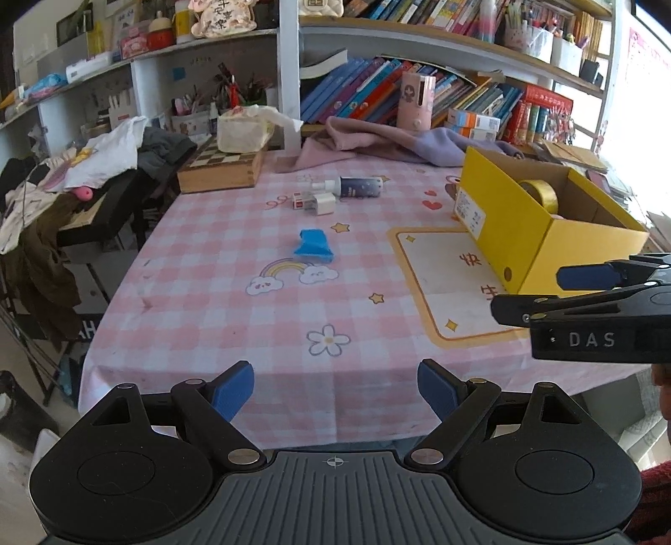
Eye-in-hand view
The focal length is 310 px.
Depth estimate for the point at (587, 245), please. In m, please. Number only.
0.280
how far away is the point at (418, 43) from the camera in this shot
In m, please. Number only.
0.687
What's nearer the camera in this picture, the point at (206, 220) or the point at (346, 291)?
point at (346, 291)
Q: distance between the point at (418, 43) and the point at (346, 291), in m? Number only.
0.832
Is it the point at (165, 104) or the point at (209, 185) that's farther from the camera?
point at (165, 104)
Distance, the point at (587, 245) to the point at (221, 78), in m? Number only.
0.985
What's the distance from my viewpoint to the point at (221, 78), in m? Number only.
0.741
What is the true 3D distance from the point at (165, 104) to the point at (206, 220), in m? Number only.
0.634
